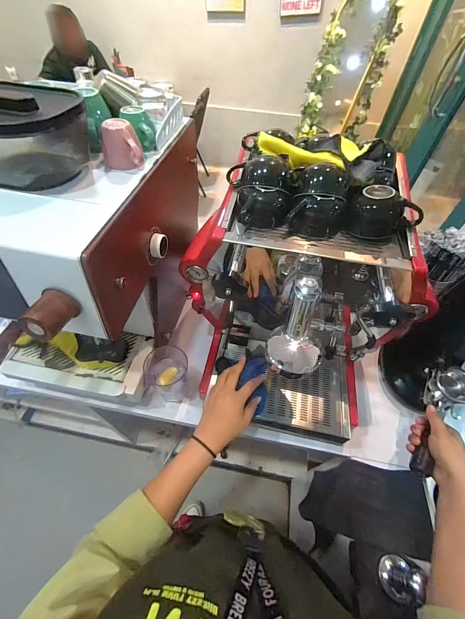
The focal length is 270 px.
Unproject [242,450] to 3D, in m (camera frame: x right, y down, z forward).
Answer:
(0.047, 0.680, 1.278)

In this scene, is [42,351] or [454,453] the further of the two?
[42,351]

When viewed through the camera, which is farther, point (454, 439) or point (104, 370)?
point (104, 370)

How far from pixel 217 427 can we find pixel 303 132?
8.324 feet

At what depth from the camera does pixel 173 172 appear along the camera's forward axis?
562mm

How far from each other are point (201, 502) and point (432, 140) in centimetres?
234.9

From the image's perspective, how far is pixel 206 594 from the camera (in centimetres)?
25.7

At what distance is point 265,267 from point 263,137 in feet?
0.96

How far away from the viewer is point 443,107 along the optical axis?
1.53 meters

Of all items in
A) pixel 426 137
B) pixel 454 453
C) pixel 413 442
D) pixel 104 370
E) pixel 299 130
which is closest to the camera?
pixel 454 453

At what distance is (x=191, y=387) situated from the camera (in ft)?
2.14

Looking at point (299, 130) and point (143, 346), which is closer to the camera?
point (143, 346)

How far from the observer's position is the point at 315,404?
548mm

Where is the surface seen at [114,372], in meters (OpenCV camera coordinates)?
(-0.253, 0.134, 0.569)

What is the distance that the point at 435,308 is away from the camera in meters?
0.46

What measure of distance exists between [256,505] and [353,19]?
314.0cm

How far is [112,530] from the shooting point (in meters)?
0.37

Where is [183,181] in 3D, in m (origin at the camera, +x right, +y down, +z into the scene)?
(-0.113, -0.291, 0.605)

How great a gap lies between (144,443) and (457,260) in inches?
54.69

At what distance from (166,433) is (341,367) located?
3.338 feet

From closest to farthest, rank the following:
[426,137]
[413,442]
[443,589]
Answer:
[443,589] → [413,442] → [426,137]

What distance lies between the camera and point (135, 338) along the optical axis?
61.5 centimetres

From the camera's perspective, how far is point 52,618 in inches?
9.32
